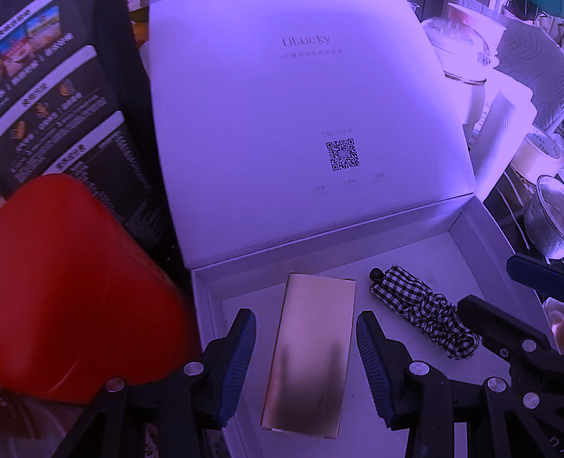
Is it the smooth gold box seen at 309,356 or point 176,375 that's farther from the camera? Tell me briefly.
The smooth gold box seen at 309,356 lies farther out.

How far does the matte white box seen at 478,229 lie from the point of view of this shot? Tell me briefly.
About 0.181 metres from the camera.

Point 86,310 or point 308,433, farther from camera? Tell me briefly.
I think point 308,433.

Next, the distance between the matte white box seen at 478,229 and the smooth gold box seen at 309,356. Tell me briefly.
roughly 0.167 metres

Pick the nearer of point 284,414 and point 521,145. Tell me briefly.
Point 284,414 is in front.

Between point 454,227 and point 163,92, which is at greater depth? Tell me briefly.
Point 454,227 is further away.

